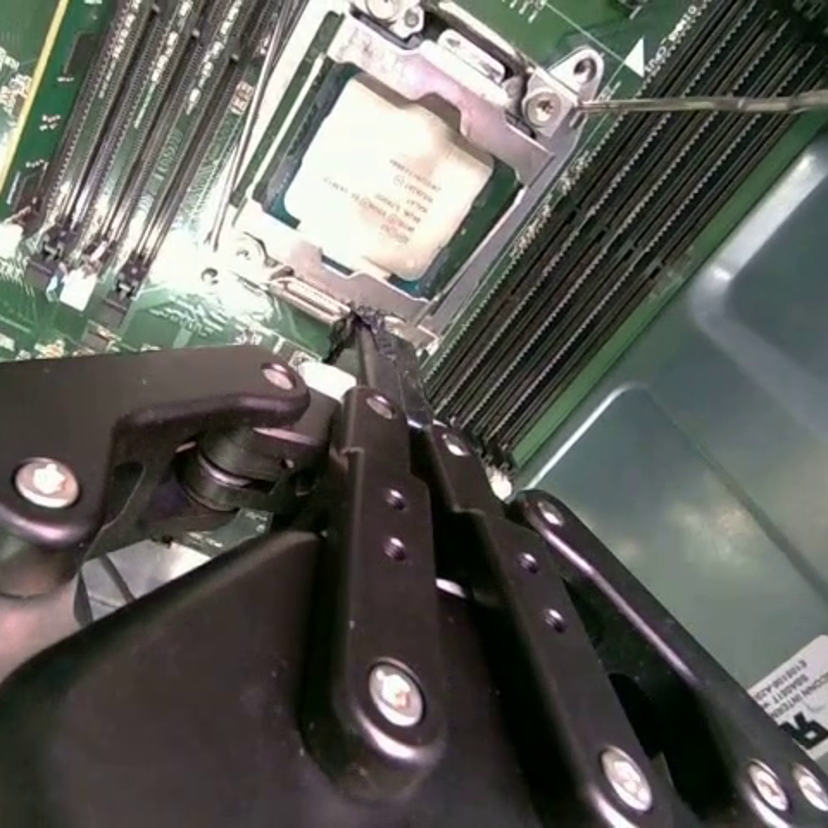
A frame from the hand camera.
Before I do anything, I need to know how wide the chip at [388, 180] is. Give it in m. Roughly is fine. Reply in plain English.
The chip at [388, 180] has a width of 0.04 meters.
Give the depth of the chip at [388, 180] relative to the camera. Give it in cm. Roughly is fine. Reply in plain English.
The distance between the lens and the chip at [388, 180] is 17 centimeters.
